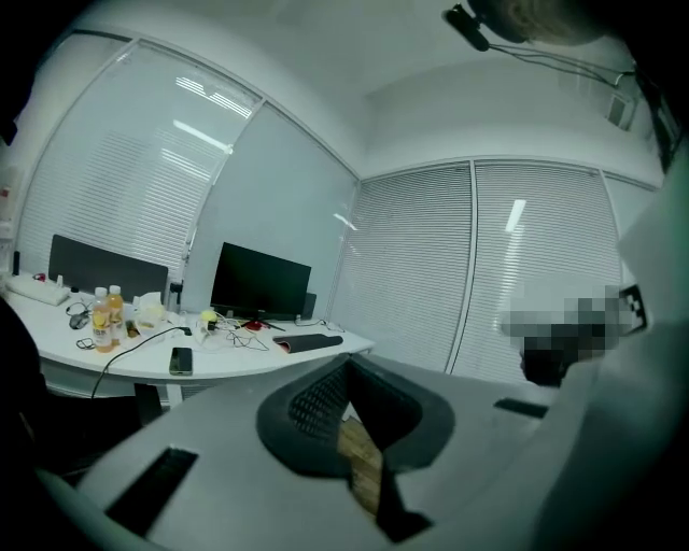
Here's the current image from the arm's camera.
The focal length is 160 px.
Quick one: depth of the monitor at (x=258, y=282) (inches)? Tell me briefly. Around 37.9 inches.
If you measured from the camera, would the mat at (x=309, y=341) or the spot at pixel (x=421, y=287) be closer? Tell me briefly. The mat at (x=309, y=341).
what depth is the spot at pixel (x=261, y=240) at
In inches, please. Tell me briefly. Somewhere near 44.0 inches.
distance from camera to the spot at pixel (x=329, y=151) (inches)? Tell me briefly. 57.7 inches, roughly.
